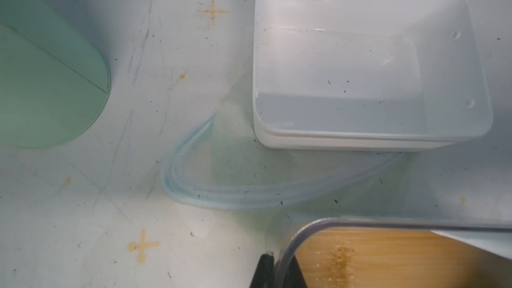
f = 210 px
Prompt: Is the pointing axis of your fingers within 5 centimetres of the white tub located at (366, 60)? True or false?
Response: false

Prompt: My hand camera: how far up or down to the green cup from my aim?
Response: up 7 centimetres

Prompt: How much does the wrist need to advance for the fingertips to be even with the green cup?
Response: 7 centimetres

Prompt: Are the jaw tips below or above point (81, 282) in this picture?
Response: above

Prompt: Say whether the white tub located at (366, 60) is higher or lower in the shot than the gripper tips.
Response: higher

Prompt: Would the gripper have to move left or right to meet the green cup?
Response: left

